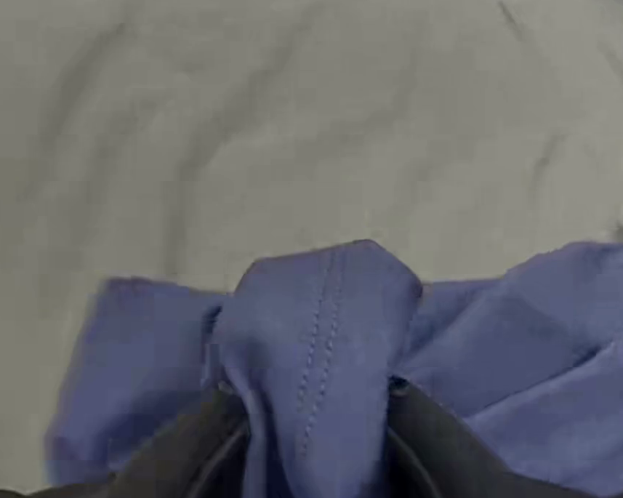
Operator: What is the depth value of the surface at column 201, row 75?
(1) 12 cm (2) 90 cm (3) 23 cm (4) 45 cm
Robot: 3
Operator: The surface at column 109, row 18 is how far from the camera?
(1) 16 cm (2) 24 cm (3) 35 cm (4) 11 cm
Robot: 2
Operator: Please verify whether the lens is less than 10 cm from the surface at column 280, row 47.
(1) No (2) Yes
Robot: 1
